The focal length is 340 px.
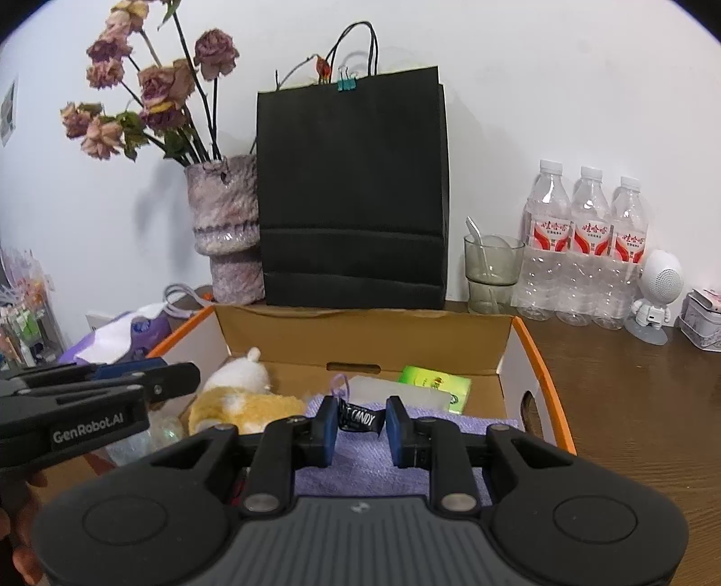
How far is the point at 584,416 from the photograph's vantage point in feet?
0.878

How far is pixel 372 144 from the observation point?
1.170 feet

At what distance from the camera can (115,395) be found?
9.8 cm

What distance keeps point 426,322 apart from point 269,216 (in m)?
0.269

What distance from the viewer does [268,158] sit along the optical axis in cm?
39.9

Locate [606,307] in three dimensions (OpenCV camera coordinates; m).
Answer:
(0.370, -0.027, 0.410)

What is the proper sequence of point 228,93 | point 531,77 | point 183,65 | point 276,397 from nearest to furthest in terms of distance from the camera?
point 276,397 < point 183,65 < point 531,77 < point 228,93

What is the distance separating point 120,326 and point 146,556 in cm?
35.5

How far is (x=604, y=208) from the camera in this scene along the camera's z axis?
35.1cm

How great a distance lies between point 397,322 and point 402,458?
23.7 cm

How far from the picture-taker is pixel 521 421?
24.1cm

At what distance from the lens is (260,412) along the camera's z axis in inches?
9.02

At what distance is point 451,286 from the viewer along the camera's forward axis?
516 millimetres

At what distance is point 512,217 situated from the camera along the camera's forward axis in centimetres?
44.4

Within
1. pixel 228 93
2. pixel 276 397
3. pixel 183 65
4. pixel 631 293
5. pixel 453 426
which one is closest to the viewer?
pixel 453 426

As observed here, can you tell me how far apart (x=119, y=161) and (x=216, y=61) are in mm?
551

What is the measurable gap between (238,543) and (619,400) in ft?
1.251

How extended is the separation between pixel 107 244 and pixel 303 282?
0.745 metres

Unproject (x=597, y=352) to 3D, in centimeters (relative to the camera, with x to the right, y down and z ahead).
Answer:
(31.0, 3.7, 36.2)

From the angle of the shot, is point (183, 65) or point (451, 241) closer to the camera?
point (183, 65)

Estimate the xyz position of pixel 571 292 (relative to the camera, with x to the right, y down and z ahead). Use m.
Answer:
(0.305, -0.047, 0.418)

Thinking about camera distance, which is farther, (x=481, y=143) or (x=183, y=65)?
(x=481, y=143)

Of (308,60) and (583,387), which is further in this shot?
(308,60)
